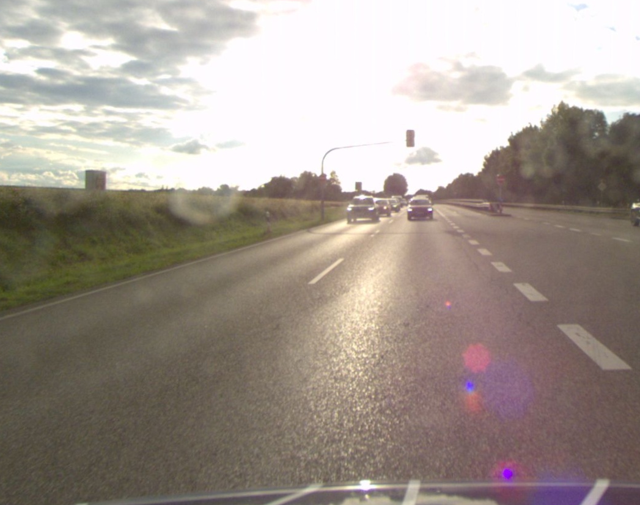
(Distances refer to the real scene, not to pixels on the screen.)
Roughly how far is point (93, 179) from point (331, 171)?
2142 centimetres

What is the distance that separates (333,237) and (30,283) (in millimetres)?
11153

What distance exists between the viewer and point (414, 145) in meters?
39.6

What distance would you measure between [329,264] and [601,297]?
7183 mm

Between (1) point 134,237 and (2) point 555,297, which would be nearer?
(2) point 555,297

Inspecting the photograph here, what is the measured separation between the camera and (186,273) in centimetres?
1348

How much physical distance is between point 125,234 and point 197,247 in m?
2.55

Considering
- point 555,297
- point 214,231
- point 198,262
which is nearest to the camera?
point 555,297

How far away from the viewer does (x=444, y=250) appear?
16.2 meters

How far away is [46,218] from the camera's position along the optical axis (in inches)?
698

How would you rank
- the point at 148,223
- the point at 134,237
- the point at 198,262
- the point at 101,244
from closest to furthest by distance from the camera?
the point at 198,262
the point at 101,244
the point at 134,237
the point at 148,223

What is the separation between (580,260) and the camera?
1277cm

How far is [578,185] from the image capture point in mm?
62449

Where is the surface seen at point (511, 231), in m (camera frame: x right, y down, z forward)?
(8.61, -0.91, 23.53)

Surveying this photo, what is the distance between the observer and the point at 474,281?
1045 cm

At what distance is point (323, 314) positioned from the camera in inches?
323

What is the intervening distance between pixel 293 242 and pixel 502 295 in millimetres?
13271

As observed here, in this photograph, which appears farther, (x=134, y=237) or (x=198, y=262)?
(x=134, y=237)

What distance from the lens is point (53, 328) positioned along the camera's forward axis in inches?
328

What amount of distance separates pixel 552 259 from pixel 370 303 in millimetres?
6609

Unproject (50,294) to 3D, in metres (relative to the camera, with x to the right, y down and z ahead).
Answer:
(-4.76, 0.70, 11.39)

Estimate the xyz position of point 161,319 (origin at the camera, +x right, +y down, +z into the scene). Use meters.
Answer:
(-2.16, 0.92, 8.67)

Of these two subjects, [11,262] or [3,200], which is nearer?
[11,262]
